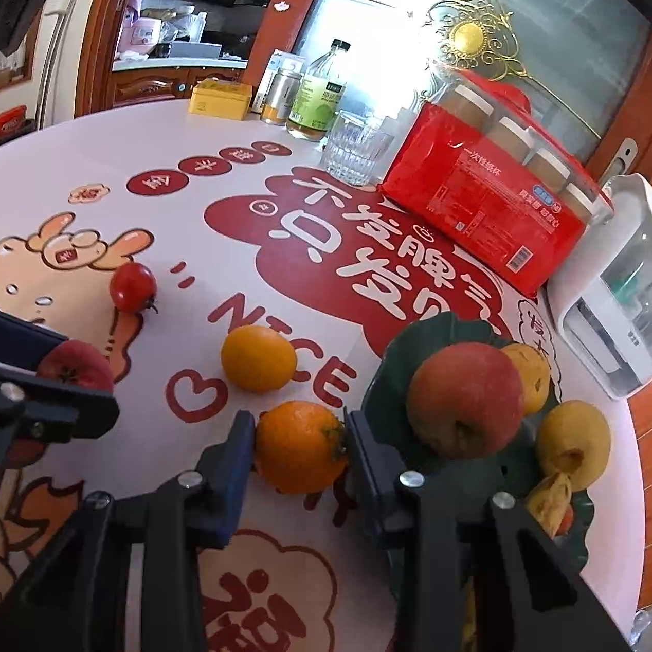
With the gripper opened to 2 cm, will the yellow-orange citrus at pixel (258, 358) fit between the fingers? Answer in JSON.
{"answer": false}
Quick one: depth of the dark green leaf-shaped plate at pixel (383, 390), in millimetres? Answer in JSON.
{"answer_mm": 154}
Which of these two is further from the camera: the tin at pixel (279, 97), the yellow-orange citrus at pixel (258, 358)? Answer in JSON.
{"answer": "tin"}
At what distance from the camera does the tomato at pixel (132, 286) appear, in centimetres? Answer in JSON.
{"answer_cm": 14.6}
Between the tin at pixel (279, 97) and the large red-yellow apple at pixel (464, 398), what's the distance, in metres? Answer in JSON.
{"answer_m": 0.554}
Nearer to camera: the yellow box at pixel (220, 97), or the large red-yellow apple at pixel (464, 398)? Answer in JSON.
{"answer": "large red-yellow apple"}
